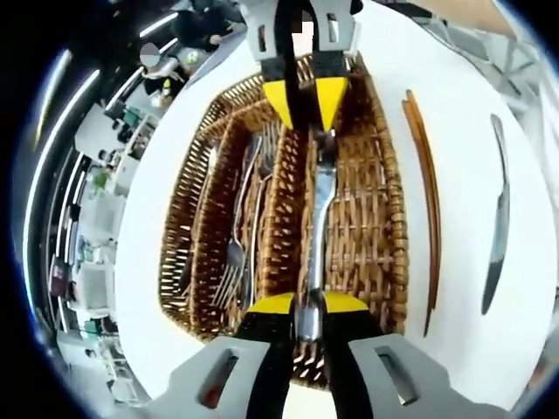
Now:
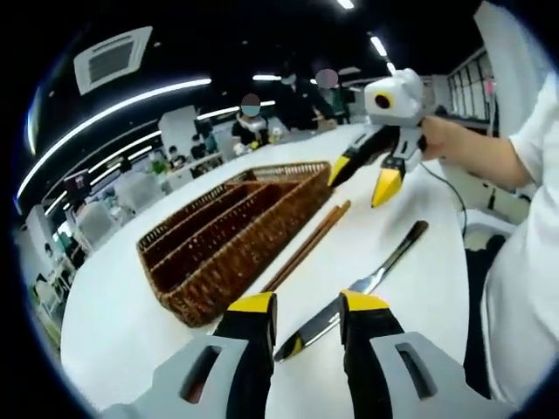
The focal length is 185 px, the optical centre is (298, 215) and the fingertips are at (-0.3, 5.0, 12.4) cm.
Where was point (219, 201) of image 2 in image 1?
[220, 163]
